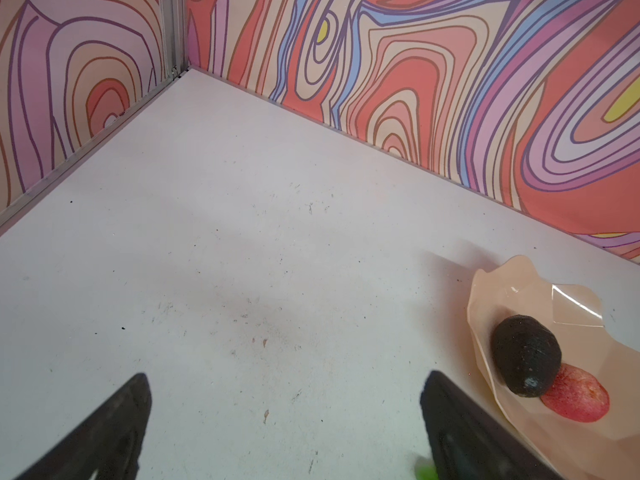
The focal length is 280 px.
to get centred horizontally in the frame, the fruit bowl at (601, 449) needs to go left.
The red apple is, relative to the gripper in this image, on the right.
